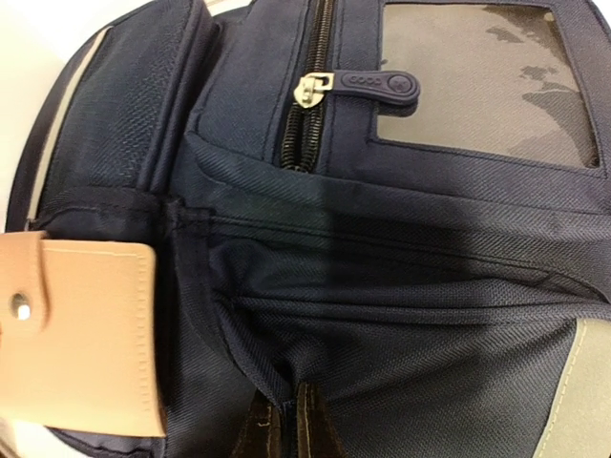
### Which lies at a shorter distance from the camera: point (165, 180) or the wallet seen at (86, 334)?
wallet seen at (86, 334)

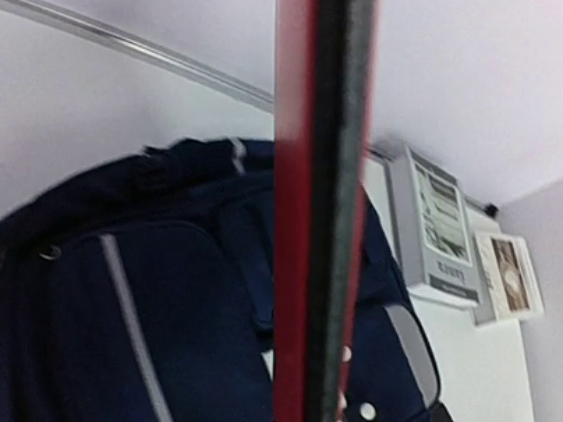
### Which lies at a shorter distance from the camera: point (261, 32) or point (354, 355)?
point (354, 355)

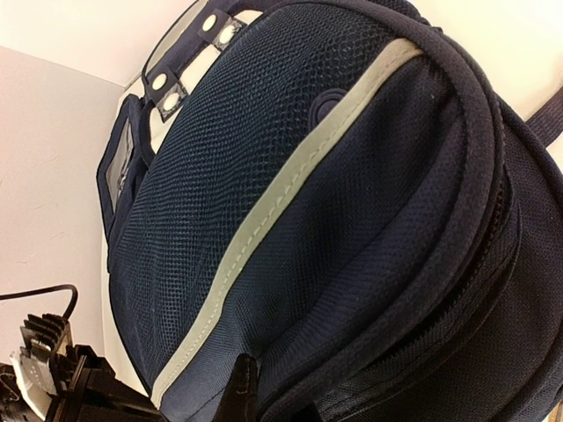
### Which lies at a shorter distance from the camera: the student bag seen at (335, 221) or point (43, 134)?
student bag seen at (335, 221)

